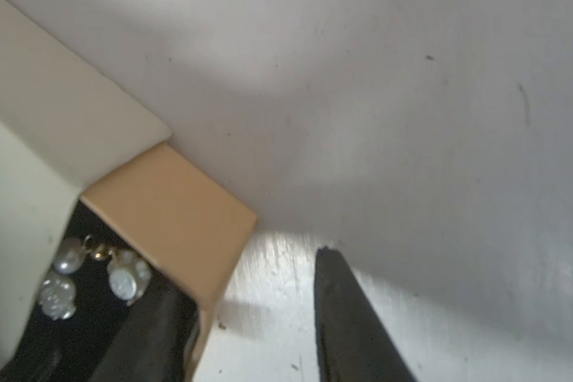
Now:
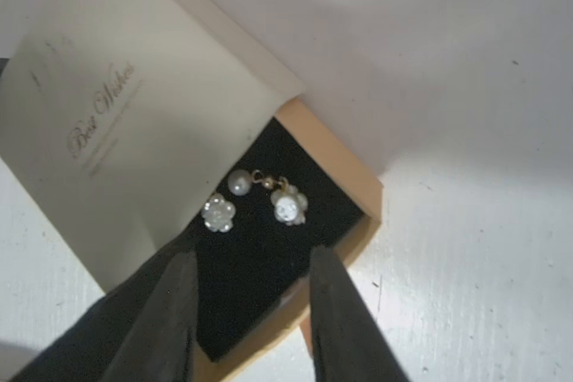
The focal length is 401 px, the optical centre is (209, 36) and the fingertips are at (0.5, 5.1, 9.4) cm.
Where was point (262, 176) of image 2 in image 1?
[94, 243]
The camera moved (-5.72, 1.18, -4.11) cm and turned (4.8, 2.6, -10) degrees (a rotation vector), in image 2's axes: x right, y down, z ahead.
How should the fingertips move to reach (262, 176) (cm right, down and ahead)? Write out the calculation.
Match in image 1: (94, 243)
Lens distortion: small
Corrected for the turn = (94, 243) rotated by (-4.8, -2.6, 10) degrees = (28, 265)
Disparity in x = 28 - 262 = -234 px
Pixels from centre = 28 - 209 = -181 px
Depth = (focal length * move right - pixels from centre * move ahead) / disparity = (401 * (-5.72) - (-181) * (-4.11)) / (-234) = (-2293.72 - 743.91) / (-234) = -3037.63 / (-234) = 13.0 cm
Right of the camera ≈ 1.7 cm
Down from the camera ≈ 4.2 cm
Offset = (right, down, depth) - fingertips = (1.7, 4.2, 13.0) - (0.5, 5.1, 9.4) = (1.2, -0.9, 3.6) cm
Would the fingertips close on that exact spot? no
